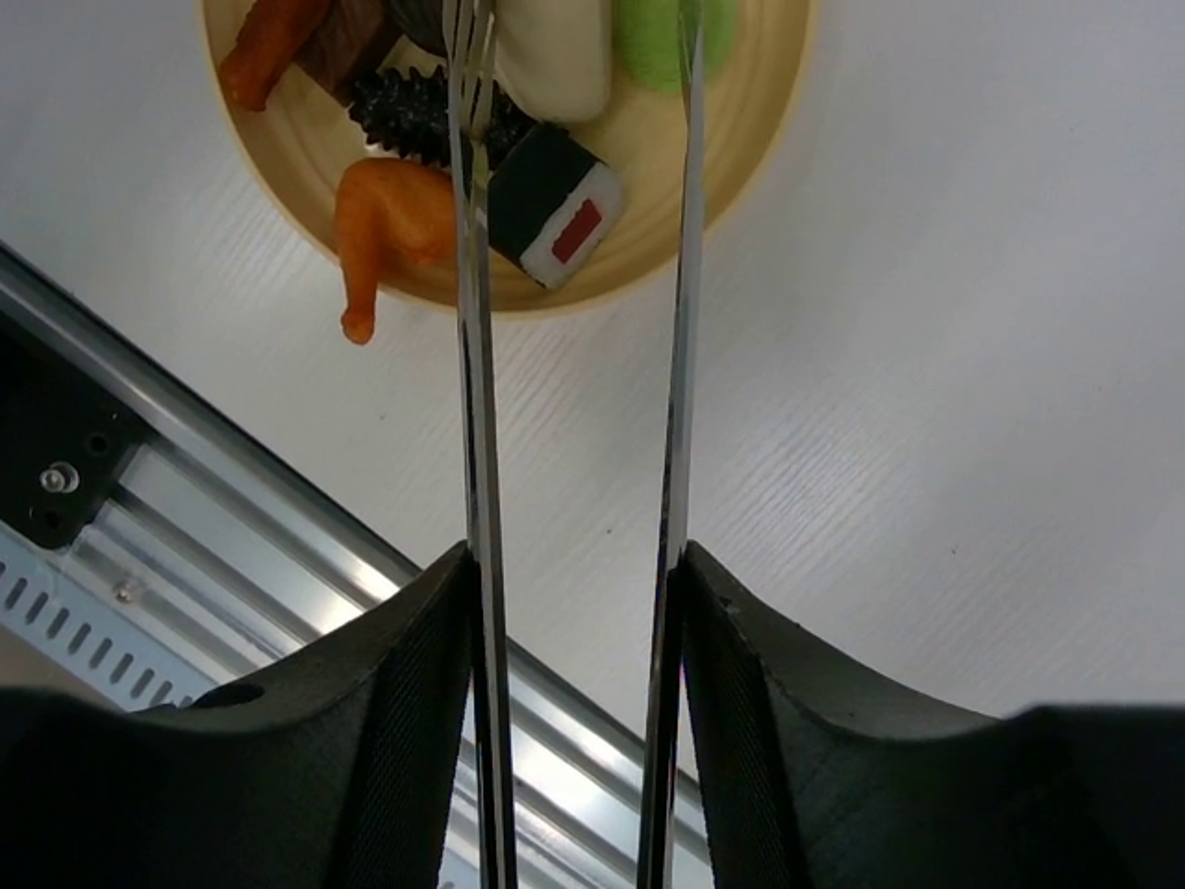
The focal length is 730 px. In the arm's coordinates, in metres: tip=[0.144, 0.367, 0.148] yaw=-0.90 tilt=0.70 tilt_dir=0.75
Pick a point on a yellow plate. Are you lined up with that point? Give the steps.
Yellow plate: pixel (299, 147)
Where the gripper would land if lowered straight down: (601, 442)
Offset right in the image ≈ -0.109 m
Offset up in the image ≈ 0.107 m
Image right, in the arm's axes = (cos(yaw), sin(yaw)) = (cos(-0.90), sin(-0.90)) = (0.622, -0.783)
Image up, in the arm's axes = (-sin(yaw), cos(yaw)) = (0.783, 0.622)
Move = offset right * image right + offset up * image up = -0.109 * (0.622, -0.783) + 0.107 * (0.783, 0.622) = (0.016, 0.152) m
New position = tip + move = (0.144, 0.367) + (0.016, 0.152) = (0.160, 0.519) m
Distance to move = sqrt(0.016^2 + 0.152^2) = 0.153 m
Lined up (within 0.02 m)? 0.153 >= 0.02, so no
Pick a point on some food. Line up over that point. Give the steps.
Food: pixel (393, 213)
Where the gripper would land if lowered straight down: (601, 442)
Offset right in the image ≈ -0.069 m
Offset up in the image ≈ 0.080 m
Image right, in the arm's axes = (cos(yaw), sin(yaw)) = (cos(-0.90), sin(-0.90)) = (0.622, -0.783)
Image up, in the arm's axes = (-sin(yaw), cos(yaw)) = (0.783, 0.622)
Move = offset right * image right + offset up * image up = -0.069 * (0.622, -0.783) + 0.080 * (0.783, 0.622) = (0.020, 0.104) m
New position = tip + move = (0.144, 0.367) + (0.020, 0.104) = (0.164, 0.471) m
Distance to move = sqrt(0.020^2 + 0.104^2) = 0.106 m
Lined up before the move (within 0.02 m)? 0.106 >= 0.02, so no
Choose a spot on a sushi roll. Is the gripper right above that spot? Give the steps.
Sushi roll: pixel (558, 199)
Where the gripper would land if lowered straight down: (601, 442)
Offset right in the image ≈ -0.012 m
Offset up in the image ≈ 0.083 m
Image right, in the arm's axes = (cos(yaw), sin(yaw)) = (cos(-0.90), sin(-0.90)) = (0.622, -0.783)
Image up, in the arm's axes = (-sin(yaw), cos(yaw)) = (0.783, 0.622)
Move = offset right * image right + offset up * image up = -0.012 * (0.622, -0.783) + 0.083 * (0.783, 0.622) = (0.058, 0.061) m
New position = tip + move = (0.144, 0.367) + (0.058, 0.061) = (0.202, 0.428) m
Distance to move = sqrt(0.058^2 + 0.061^2) = 0.084 m
Lined up (within 0.02 m)? 0.084 >= 0.02, so no
